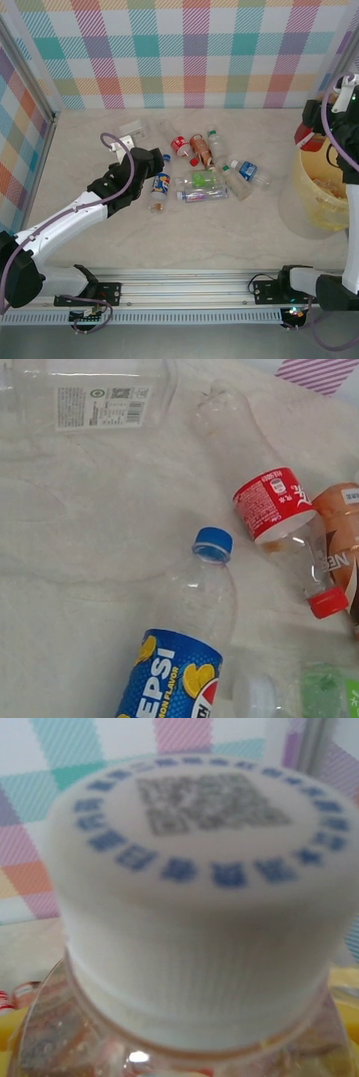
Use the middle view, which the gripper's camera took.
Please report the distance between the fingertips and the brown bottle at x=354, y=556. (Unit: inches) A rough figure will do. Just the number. 12
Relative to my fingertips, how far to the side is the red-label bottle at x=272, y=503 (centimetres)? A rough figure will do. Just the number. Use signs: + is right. 9
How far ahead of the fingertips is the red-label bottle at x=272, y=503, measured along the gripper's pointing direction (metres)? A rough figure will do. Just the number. 0.23
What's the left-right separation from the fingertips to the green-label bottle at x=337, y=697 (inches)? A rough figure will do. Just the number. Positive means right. 4
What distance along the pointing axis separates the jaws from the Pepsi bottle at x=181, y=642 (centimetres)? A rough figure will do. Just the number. 11
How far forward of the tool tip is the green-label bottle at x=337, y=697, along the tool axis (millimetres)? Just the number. 103
